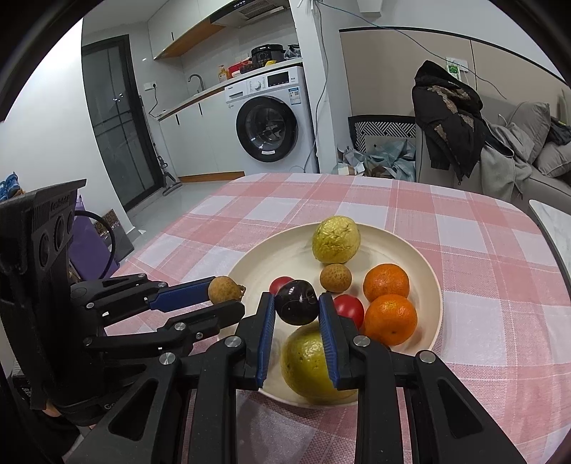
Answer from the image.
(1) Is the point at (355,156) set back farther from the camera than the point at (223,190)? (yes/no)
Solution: Yes.
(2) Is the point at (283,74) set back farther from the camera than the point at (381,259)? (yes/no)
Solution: Yes.
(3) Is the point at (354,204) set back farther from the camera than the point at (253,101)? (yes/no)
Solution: No.
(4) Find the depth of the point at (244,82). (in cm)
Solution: Approx. 119.1 centimetres.
